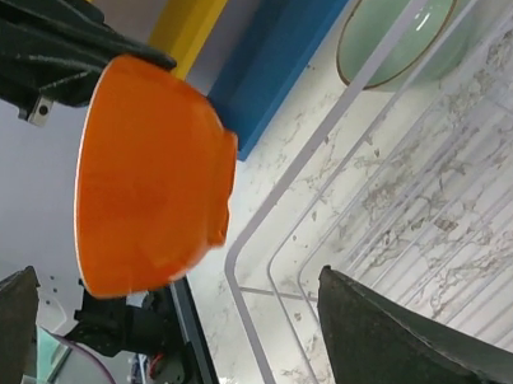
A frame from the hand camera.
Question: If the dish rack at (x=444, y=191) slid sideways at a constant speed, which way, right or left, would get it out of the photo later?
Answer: left

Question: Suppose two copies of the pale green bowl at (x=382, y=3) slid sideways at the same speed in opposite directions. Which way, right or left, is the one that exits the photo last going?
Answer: left

